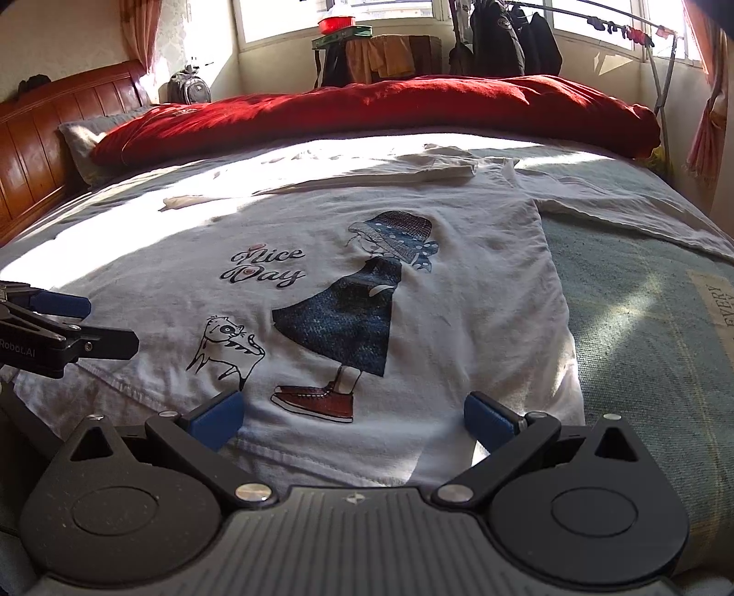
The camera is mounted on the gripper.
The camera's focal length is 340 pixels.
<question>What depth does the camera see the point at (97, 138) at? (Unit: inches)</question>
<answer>37.5 inches</answer>
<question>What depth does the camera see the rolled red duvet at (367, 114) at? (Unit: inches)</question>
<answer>26.5 inches</answer>
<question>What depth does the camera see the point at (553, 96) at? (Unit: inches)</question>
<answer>22.4 inches</answer>
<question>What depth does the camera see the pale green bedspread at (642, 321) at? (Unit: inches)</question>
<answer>6.4 inches</answer>
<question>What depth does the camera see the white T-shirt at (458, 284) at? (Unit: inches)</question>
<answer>7.9 inches</answer>
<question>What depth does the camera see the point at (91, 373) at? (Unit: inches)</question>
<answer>7.0 inches</answer>
